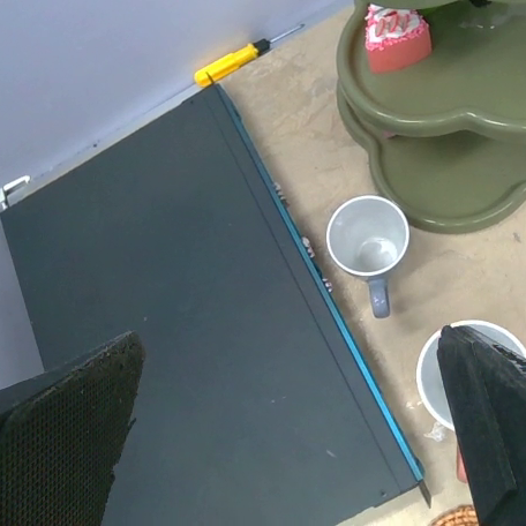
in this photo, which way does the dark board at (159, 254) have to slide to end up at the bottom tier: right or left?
right

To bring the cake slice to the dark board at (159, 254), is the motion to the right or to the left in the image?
left

